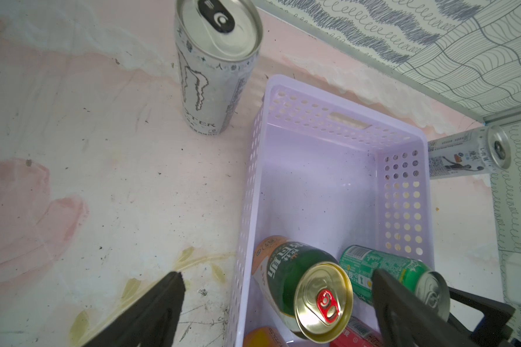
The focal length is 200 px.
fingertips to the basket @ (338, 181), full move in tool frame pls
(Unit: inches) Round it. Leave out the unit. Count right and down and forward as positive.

(4, 3, 8)

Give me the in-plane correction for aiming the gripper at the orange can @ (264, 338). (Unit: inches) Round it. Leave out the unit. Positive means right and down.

(-1, 6)

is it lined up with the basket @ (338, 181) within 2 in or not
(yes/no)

no

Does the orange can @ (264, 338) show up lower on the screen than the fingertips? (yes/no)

yes

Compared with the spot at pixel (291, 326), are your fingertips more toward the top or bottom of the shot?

top

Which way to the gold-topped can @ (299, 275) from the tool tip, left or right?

right

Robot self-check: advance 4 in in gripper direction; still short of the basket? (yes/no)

yes

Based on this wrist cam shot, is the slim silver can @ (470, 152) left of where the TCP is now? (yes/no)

no

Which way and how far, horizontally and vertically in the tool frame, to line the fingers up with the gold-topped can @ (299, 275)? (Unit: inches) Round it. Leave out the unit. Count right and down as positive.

(1, 2)

